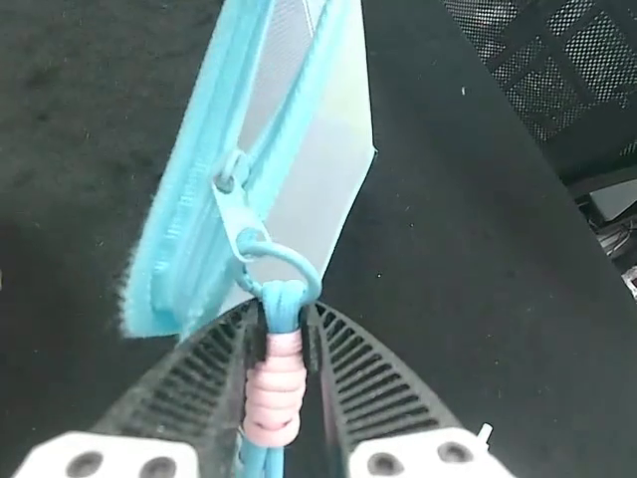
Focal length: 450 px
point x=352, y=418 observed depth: 8.7cm
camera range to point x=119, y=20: 33.1cm
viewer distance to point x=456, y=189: 40.2cm
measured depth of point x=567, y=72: 47.9cm
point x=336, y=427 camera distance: 8.5cm
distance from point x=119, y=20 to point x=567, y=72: 43.7cm
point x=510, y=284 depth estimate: 38.5cm
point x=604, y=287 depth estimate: 42.8cm
